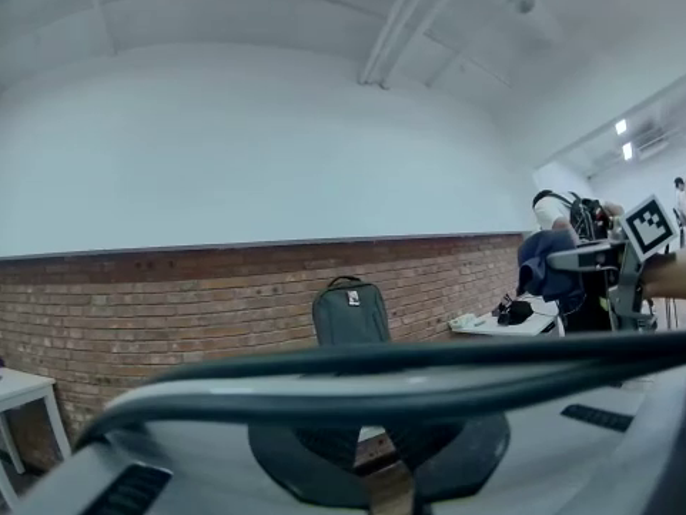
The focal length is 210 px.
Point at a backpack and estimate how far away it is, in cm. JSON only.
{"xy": [348, 313], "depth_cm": 77.5}
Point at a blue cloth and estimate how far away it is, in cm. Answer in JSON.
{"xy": [538, 280], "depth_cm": 26.4}
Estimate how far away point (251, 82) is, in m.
1.10
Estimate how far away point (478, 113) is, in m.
2.12
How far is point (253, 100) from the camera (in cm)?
107.0
